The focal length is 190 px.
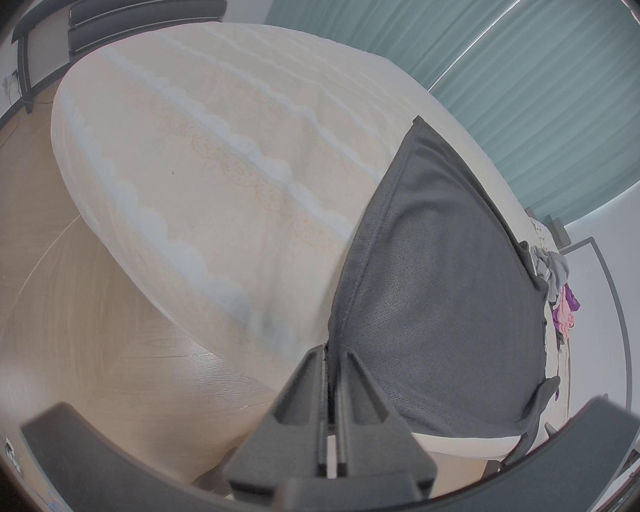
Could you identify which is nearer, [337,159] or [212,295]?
[212,295]

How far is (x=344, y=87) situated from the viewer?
0.230m

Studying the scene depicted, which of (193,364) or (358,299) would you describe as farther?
(193,364)

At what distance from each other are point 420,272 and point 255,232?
12.1 cm

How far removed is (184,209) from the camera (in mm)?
91

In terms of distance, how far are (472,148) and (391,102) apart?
54.4 centimetres

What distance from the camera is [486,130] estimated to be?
38.58 inches

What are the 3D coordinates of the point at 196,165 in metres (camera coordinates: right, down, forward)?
(-0.075, -0.054, 0.099)

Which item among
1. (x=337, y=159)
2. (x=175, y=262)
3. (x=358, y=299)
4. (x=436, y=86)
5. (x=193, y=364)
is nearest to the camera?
(x=175, y=262)

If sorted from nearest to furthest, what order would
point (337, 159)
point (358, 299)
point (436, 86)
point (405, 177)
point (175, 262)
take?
point (175, 262) < point (358, 299) < point (337, 159) < point (405, 177) < point (436, 86)

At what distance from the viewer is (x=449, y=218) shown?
7.37 inches

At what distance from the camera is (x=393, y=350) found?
0.359 feet

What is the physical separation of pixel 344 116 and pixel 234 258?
0.196 m

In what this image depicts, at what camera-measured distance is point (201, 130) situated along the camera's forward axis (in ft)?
0.347

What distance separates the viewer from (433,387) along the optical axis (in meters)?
0.111

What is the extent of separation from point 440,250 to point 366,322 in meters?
0.110

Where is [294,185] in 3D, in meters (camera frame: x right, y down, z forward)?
(-0.017, -0.046, 0.123)

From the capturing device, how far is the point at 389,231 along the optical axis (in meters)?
0.140

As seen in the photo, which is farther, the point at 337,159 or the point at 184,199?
the point at 337,159

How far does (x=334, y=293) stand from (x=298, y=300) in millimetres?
21

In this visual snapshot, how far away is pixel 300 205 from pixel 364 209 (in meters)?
0.051

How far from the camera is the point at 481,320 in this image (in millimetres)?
157

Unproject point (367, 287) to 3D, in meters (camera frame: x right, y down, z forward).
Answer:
(0.028, 0.019, 0.115)
